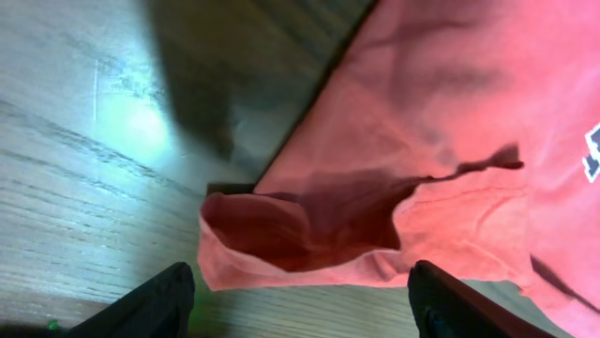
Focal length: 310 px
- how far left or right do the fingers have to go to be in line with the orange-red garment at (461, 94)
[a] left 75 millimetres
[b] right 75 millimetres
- [b]
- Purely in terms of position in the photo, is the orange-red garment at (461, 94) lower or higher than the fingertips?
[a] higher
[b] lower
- [a]
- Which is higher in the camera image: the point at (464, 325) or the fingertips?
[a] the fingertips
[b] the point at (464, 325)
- [a]
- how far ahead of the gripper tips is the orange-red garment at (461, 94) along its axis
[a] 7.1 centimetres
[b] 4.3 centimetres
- [a]
